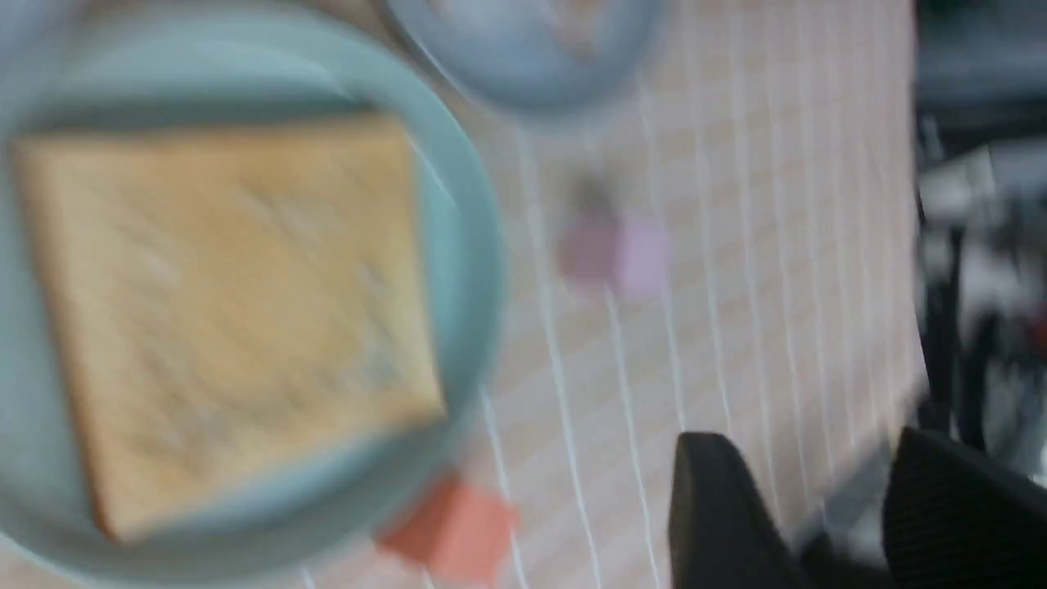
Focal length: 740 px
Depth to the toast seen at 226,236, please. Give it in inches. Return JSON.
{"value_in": 8.7}
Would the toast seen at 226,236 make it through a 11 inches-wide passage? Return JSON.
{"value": true}
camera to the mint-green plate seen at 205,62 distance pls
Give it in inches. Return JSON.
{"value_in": 9.0}
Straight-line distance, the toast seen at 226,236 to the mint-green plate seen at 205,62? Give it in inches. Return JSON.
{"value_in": 2.2}
